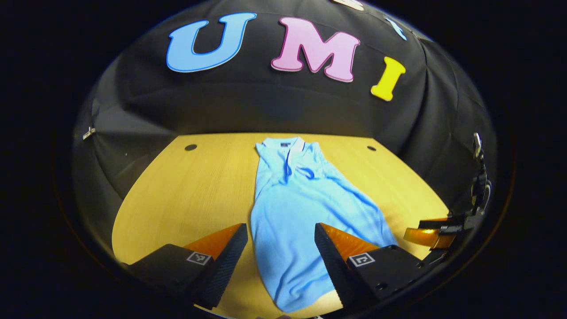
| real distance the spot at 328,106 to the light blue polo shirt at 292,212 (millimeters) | 496 |
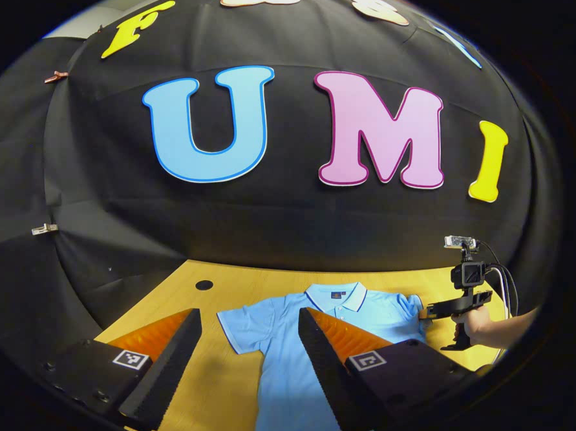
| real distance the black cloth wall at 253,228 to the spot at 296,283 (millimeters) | 213 |
